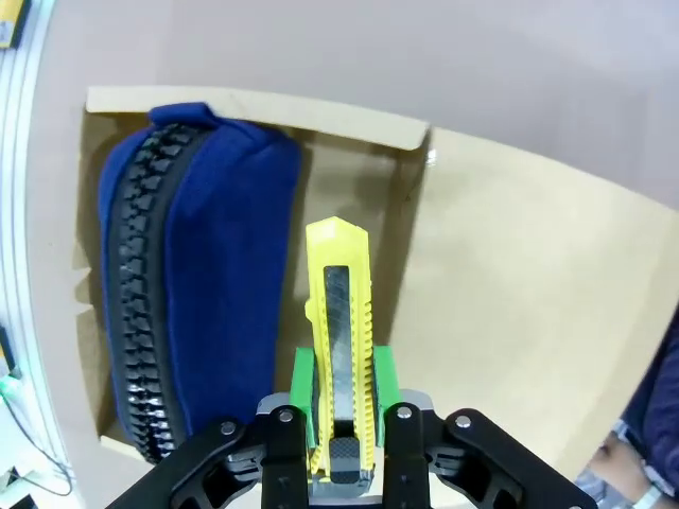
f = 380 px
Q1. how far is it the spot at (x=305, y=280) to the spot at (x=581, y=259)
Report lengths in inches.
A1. It's about 7.2in.

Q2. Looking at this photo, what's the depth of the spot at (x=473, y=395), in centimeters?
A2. Estimated at 20.6cm.

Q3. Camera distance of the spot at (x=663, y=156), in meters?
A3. The camera is 0.246m from the spot at (x=663, y=156).

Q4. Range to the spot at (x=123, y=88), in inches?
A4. The depth is 6.3in.

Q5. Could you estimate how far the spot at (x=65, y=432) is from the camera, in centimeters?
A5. Its depth is about 31.8cm.

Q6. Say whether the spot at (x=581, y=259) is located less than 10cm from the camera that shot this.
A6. No

